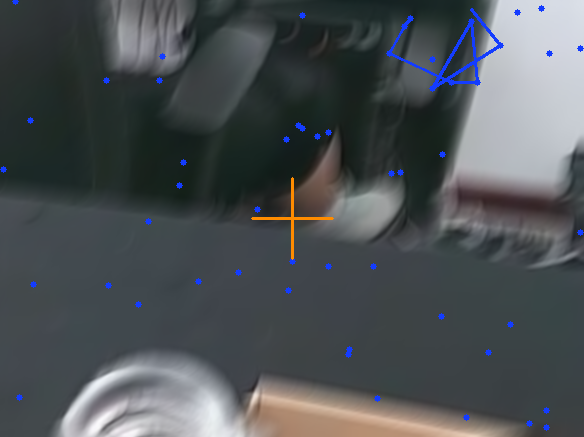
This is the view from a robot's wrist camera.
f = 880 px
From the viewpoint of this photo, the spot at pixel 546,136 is 1639 millimetres away.
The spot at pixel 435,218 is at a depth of 1526 millimetres.
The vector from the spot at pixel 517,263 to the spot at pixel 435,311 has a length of 63 millimetres.
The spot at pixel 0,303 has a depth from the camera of 404 millimetres.
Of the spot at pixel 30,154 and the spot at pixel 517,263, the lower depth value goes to the spot at pixel 517,263.
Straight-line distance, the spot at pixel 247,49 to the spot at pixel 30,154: 322 millimetres.
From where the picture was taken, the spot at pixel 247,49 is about 1016 millimetres away.
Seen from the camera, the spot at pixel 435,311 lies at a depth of 425 millimetres.
